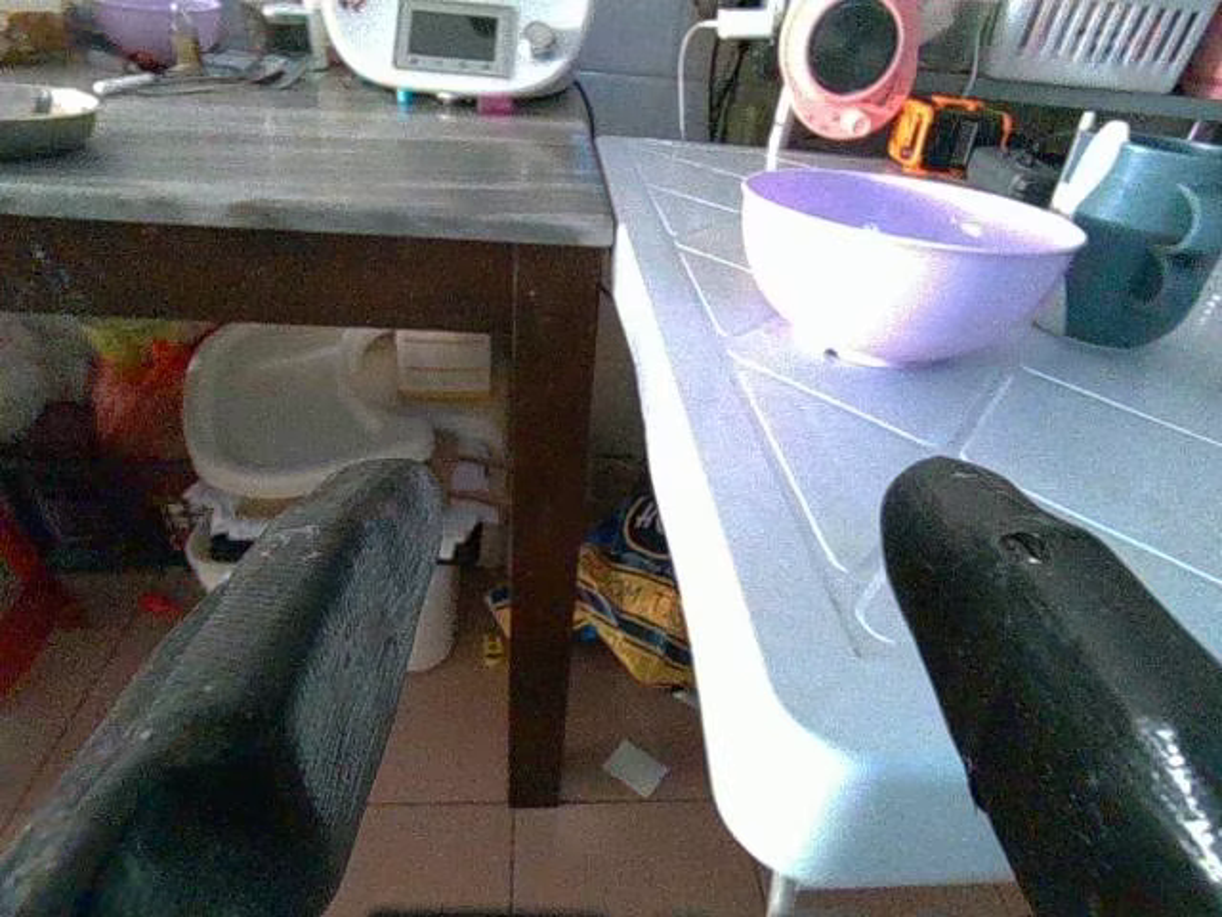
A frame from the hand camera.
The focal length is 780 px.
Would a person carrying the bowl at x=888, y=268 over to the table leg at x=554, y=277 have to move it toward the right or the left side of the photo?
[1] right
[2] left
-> 2
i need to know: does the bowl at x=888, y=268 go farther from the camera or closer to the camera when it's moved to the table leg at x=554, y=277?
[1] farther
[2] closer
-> 1
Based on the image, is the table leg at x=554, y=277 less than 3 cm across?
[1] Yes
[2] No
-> 2
